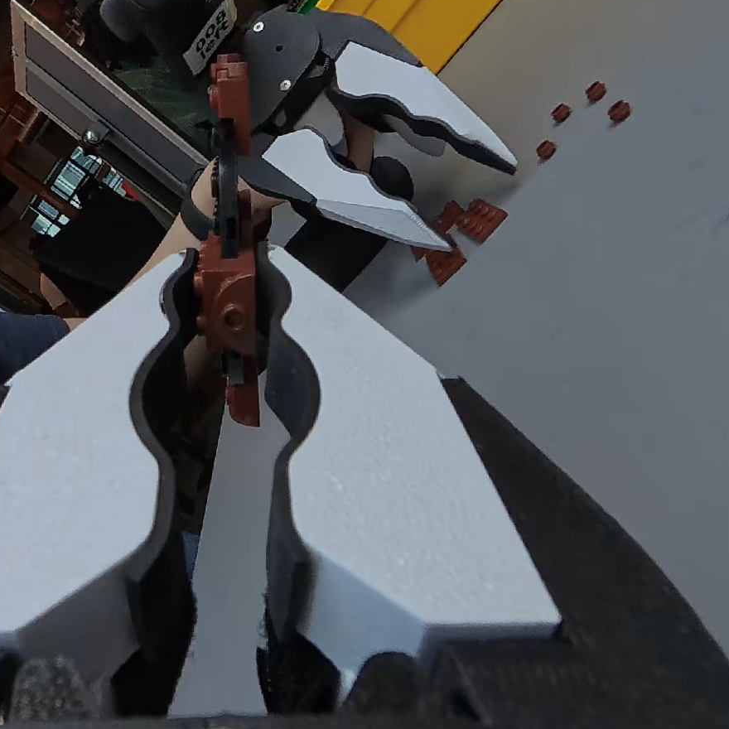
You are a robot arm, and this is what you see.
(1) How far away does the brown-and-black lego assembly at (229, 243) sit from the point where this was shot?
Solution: about 5.0 inches
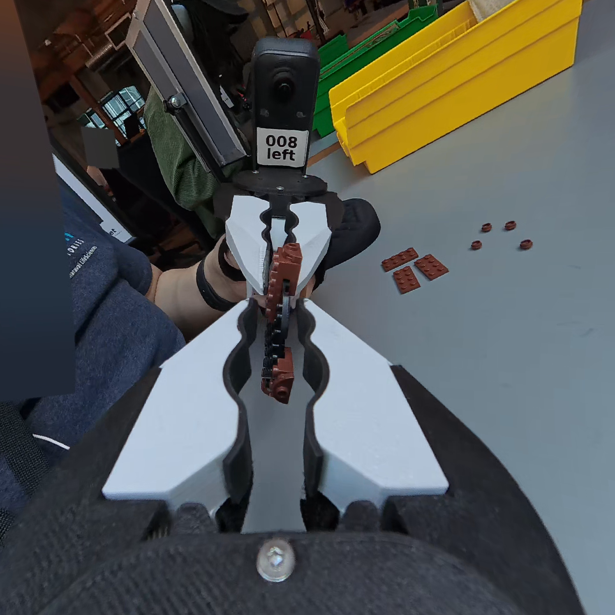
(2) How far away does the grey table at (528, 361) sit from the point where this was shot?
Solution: about 8.1 inches
